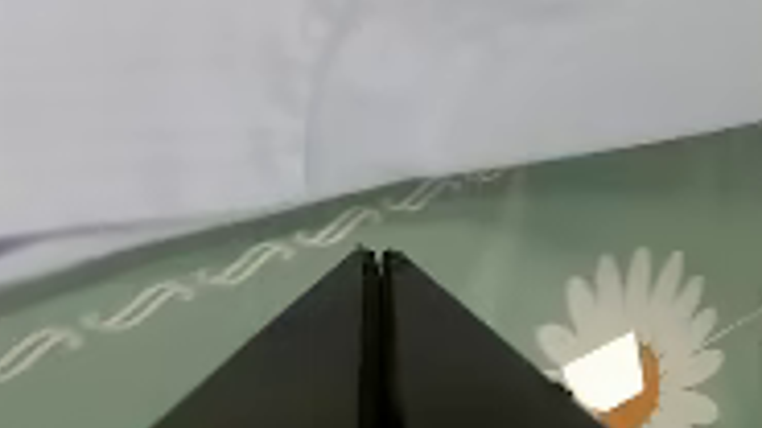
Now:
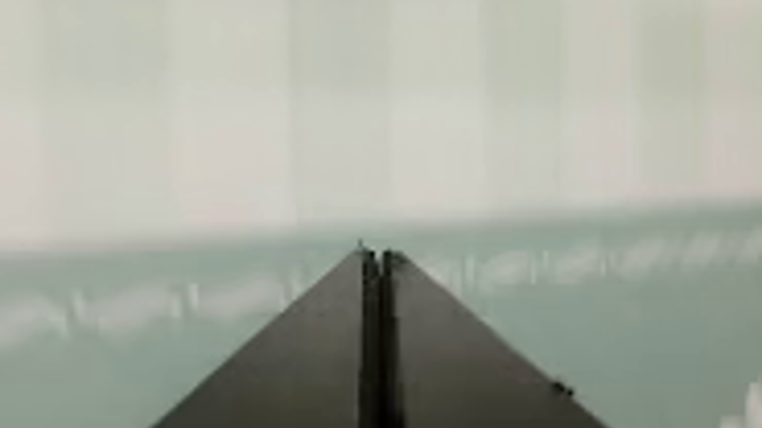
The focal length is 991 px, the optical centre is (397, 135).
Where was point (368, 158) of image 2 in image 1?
[72, 192]
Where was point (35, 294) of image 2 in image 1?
out of view
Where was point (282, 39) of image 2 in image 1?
out of view
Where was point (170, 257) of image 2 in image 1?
out of view
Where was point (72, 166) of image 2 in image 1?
out of view
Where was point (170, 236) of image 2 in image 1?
out of view
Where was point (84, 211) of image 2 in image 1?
out of view
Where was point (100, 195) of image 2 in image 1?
out of view
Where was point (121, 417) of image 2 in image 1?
out of view
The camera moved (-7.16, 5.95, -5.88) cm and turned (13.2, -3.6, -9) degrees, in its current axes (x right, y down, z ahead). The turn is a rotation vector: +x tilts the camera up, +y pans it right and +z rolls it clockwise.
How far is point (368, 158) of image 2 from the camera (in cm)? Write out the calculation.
In image 1: (72, 192)
Lens distortion: small
Corrected for the turn = (72, 192) rotated by (-13.2, 3.6, 9) degrees = (107, 375)
Disparity in x = 107 - 368 = -261 px
Pixels from centre = 107 - 397 = -290 px
Depth = (focal length · move right - pixels from centre · move ahead) / disparity = (991 · (-7.16) - (-290) · (-5.88)) / (-261) = (-7095.56 - 1705.2) / (-261) = -8800.76 / (-261) = 33.7 cm
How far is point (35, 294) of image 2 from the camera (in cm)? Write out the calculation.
In image 1: out of view, so can't triangulate
Depth ≈ 28.1 cm
